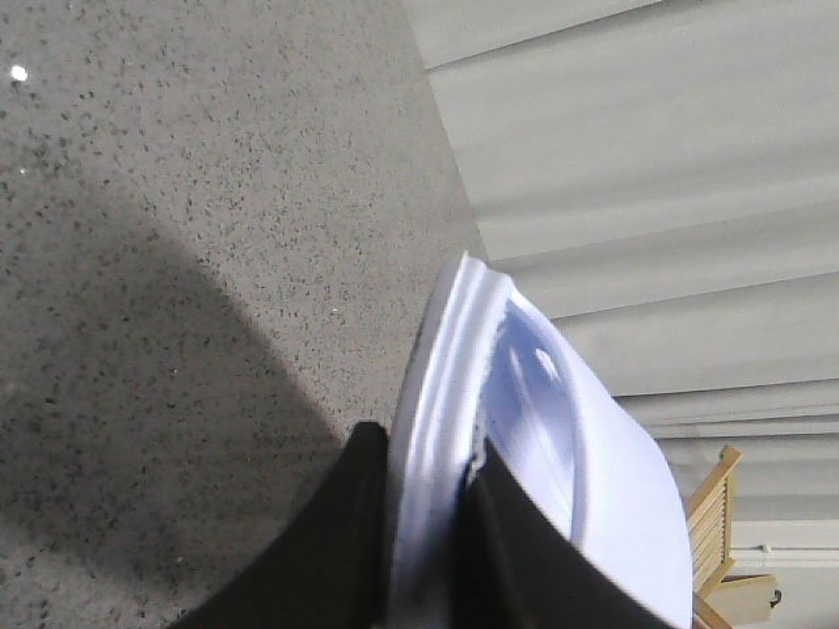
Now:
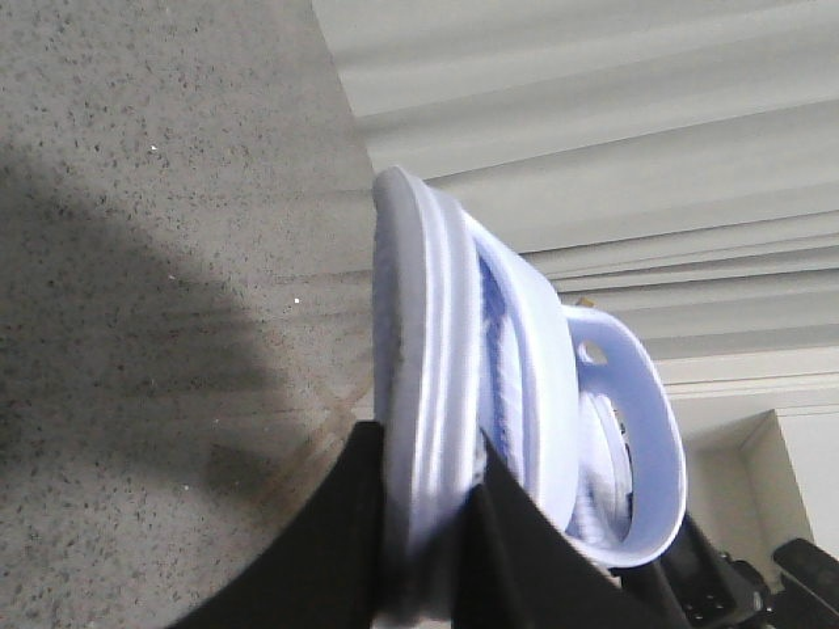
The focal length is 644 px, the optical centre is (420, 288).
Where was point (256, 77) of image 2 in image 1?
[412, 238]
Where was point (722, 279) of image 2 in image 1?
out of view
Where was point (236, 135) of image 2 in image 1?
[395, 290]
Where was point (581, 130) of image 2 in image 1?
[719, 274]
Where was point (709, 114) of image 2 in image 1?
out of view
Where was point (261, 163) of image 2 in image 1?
[413, 312]
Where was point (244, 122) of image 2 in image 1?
[402, 278]
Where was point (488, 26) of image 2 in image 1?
[621, 181]
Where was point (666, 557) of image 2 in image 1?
out of view
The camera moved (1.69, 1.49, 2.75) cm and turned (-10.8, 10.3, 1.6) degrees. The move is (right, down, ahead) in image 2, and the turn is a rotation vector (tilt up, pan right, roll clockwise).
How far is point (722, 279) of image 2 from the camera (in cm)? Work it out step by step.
Match in image 1: out of view, so can't triangulate
Depth by eye ~ 107.0 cm
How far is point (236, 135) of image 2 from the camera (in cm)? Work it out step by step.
Match in image 1: (395, 290)
Lens distortion: small
With the camera's turn undone = (395, 290) rotated by (10.8, -10.3, -1.6) degrees = (273, 168)
Parallax in x = 273 - 236 = 37 px
Pixels from centre = 273 - 420 = -147 px
Depth = (focal length * move right - pixels from centre * move ahead) / parallax = (644 * 1.69 - (-147) * 2.75) / 37 = (1088.36 - (-404.25)) / 37 = 1492.61 / 37 = 40.3 cm
